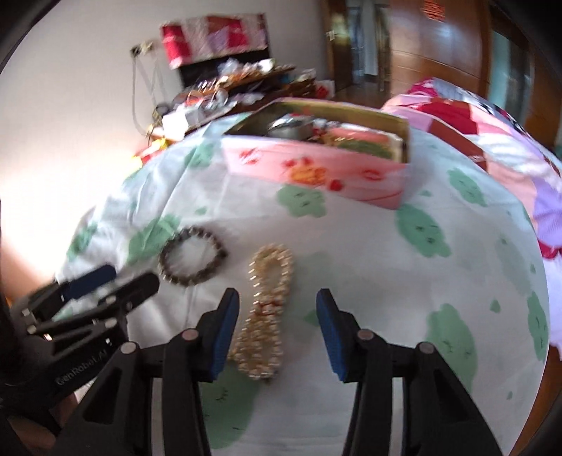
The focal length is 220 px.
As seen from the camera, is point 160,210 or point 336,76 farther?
point 336,76

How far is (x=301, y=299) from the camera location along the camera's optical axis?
134 millimetres

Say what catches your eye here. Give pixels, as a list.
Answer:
- pearl strand [269,312]

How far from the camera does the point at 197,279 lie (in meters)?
0.152

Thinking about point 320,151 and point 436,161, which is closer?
point 320,151

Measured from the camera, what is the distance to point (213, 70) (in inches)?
43.43

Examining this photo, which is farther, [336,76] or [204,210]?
[336,76]

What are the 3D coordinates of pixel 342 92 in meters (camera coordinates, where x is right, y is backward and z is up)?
(0.999, -2.475, 2.153)

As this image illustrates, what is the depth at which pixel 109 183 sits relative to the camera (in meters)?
1.085

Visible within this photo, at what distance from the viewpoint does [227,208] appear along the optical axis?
0.199m

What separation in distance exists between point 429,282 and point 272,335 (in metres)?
0.115

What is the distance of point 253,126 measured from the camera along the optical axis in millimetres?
255

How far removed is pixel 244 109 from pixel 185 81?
464mm

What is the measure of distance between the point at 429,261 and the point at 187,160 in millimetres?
306

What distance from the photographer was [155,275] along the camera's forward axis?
0.139m

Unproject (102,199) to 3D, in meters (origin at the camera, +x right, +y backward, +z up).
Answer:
(-0.272, -0.256, 0.064)

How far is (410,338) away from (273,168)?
0.621 ft

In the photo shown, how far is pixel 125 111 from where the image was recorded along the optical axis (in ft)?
3.003
